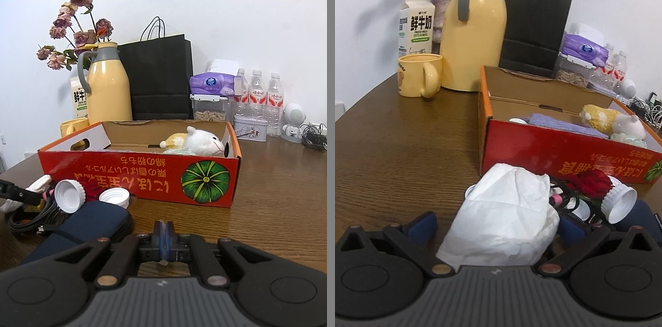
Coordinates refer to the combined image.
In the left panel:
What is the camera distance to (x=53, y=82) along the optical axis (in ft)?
2.71

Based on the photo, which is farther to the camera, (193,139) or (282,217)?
(193,139)

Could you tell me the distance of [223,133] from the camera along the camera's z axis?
408mm

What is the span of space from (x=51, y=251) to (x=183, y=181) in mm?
168

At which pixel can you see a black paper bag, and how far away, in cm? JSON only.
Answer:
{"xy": [160, 79], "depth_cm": 56.2}

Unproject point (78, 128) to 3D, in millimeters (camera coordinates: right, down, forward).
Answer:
(-253, -110, 515)

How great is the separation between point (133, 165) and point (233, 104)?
0.47 m

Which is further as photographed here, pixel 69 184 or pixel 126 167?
pixel 126 167

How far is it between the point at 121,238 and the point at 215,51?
0.65m

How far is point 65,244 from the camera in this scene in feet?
0.47

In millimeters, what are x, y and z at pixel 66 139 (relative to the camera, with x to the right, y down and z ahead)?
(-203, -55, 353)

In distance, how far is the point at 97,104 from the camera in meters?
0.50

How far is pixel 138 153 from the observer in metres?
0.23

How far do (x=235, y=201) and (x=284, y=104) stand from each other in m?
0.51

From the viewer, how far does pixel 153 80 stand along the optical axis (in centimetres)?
57.3

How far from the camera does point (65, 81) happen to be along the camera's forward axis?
80.2cm

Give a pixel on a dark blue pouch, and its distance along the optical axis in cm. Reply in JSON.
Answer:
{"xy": [91, 226], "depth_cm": 16.9}

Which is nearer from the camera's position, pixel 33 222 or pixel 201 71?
pixel 33 222

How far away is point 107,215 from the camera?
7.33 inches

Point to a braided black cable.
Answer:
(35, 221)
